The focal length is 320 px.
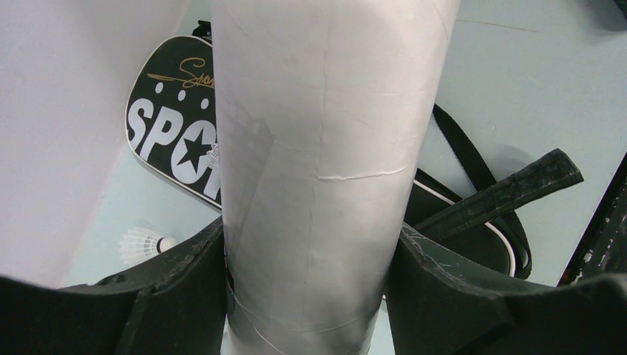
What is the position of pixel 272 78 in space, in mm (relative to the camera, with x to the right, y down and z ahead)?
(-9, -21, 67)

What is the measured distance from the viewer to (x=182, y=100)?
0.54m

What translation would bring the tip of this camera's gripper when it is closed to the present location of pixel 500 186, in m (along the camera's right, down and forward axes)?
(0.153, -0.011, 0.107)

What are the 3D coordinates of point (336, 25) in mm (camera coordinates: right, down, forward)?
(4, -29, 61)

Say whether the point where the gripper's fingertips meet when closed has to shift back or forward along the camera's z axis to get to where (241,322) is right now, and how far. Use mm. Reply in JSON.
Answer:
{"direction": "back", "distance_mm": 43}

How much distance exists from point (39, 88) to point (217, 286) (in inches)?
24.76

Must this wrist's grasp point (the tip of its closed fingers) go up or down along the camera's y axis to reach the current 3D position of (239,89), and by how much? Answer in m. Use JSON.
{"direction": "up", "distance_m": 0.038}

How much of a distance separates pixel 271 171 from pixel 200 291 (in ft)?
0.14

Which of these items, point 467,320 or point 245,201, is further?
point 245,201

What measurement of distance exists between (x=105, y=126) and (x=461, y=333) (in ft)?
2.36

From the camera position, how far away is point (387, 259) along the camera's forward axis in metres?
0.10

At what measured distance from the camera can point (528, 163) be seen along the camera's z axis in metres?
0.28

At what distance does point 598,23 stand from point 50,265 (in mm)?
917

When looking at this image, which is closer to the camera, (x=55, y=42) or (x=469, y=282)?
(x=469, y=282)

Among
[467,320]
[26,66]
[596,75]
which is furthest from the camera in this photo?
[26,66]

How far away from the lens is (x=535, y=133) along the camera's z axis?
28.1 cm

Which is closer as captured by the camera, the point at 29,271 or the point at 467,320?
the point at 467,320

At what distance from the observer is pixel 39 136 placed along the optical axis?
1.795 feet

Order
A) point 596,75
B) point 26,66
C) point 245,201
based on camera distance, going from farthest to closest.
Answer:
1. point 26,66
2. point 596,75
3. point 245,201

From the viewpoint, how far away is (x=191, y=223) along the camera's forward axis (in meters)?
0.48

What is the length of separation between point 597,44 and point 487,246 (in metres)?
0.20

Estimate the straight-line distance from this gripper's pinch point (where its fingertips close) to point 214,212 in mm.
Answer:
348

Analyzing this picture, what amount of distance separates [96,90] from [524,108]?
0.68 metres

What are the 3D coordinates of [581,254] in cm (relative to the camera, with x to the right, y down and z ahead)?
(21.0, 6.1, 24.9)

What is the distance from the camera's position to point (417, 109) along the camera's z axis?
75mm

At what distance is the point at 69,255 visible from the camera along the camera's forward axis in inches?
25.81

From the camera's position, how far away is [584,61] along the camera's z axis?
274 millimetres
